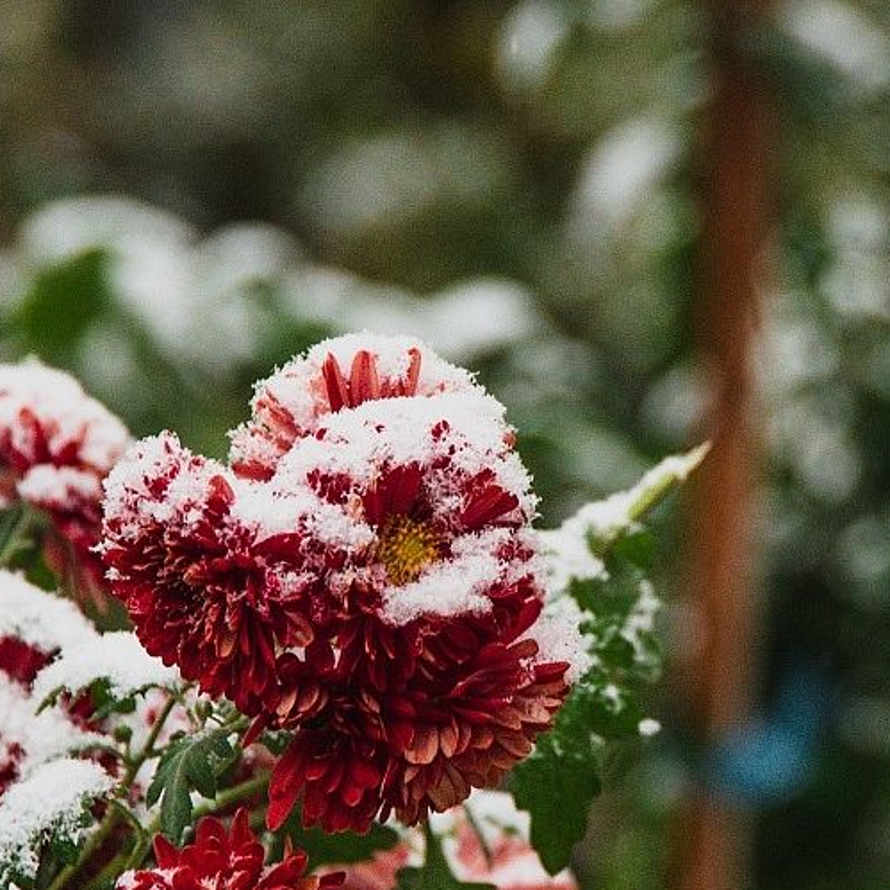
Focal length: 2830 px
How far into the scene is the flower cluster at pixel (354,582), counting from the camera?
~47.6 centimetres.
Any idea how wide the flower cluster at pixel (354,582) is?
~7.4 centimetres.
